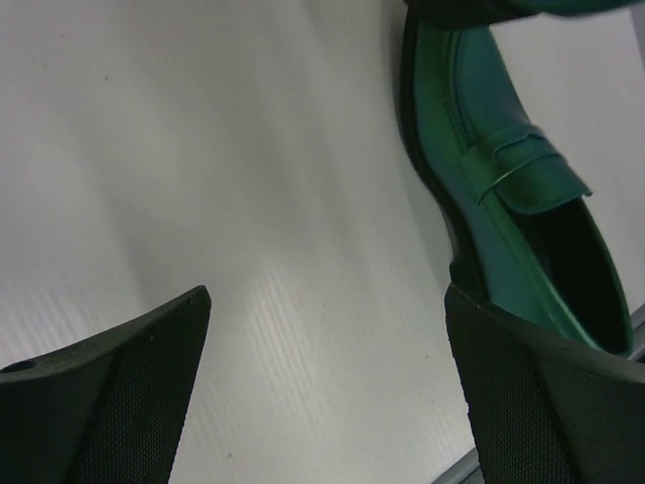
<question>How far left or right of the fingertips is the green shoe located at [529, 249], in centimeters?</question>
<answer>Probably 13.1 centimeters right.</answer>
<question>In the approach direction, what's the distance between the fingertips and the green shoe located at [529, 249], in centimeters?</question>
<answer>7.6 centimeters along the approach axis.</answer>
